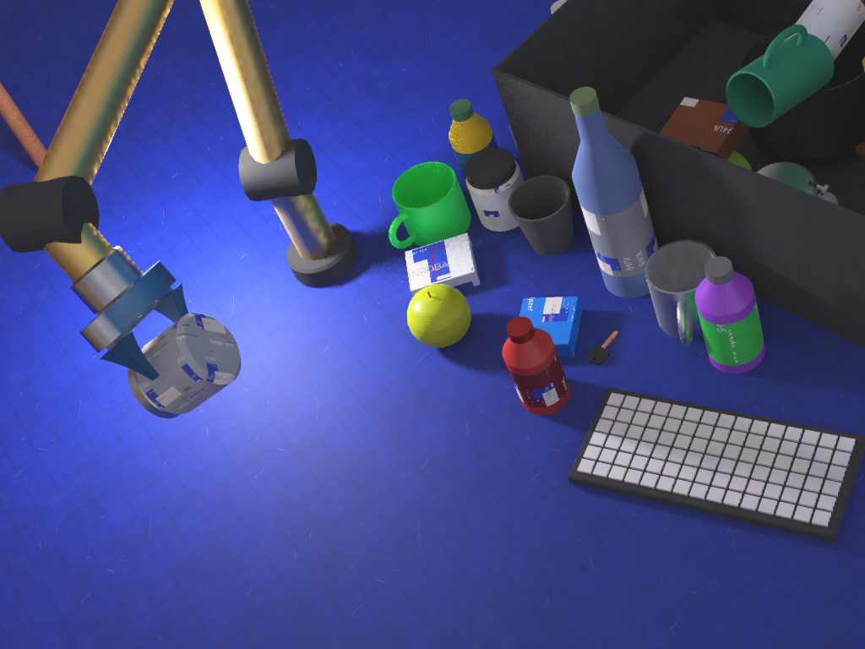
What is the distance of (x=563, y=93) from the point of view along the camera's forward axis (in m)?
1.86

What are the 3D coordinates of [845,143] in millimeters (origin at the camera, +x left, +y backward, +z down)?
(-512, -1729, -224)

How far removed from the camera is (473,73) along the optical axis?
211.7 centimetres

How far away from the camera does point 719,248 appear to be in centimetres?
166.1

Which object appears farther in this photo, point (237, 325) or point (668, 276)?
point (237, 325)

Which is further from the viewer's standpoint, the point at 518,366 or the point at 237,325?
the point at 237,325

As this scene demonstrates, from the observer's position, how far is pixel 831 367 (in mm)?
1581

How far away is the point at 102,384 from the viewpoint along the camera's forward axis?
6.294 ft

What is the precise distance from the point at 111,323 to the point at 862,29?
3.429 feet

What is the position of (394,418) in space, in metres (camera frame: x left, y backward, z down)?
(0.047, -1.724, 0.116)

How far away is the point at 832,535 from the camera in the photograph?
56.36 inches

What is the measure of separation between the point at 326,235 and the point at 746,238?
578mm

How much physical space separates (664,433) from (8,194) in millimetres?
756

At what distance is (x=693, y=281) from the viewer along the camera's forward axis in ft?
5.60

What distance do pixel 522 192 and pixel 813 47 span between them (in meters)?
0.40

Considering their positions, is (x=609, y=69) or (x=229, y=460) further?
(x=609, y=69)

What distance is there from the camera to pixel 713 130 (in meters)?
1.72
